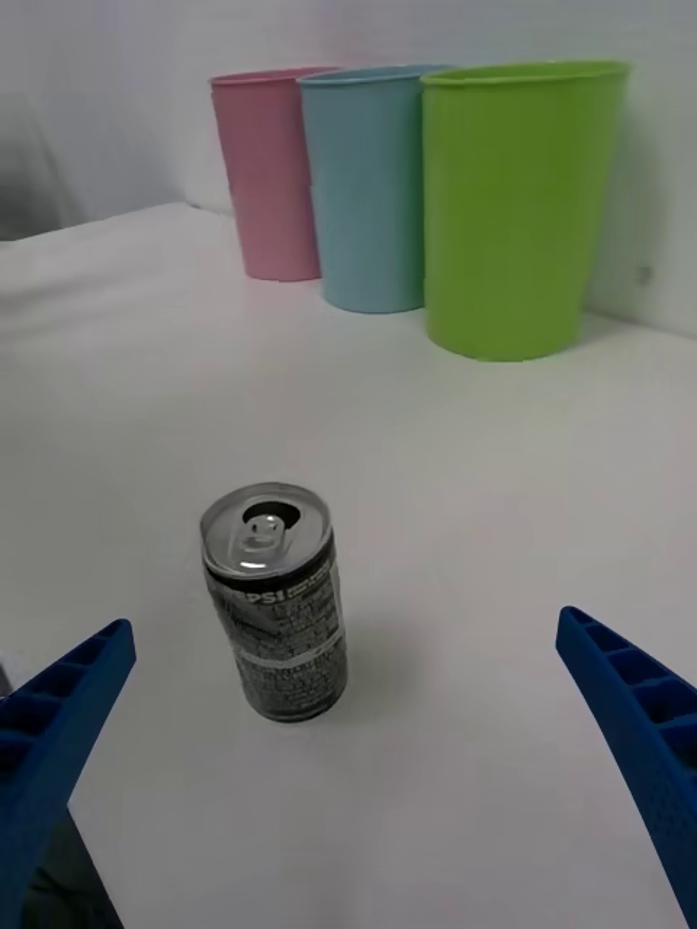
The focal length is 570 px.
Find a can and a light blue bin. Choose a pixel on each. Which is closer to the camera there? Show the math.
Can: pixel (272, 572), depth ~ 20.2 cm
Light blue bin: pixel (363, 147), depth ~ 53.7 cm
Depths: 20.2 < 53.7
Closer: can
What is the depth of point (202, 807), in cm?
23.6
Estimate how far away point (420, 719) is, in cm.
26.1
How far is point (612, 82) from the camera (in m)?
0.407
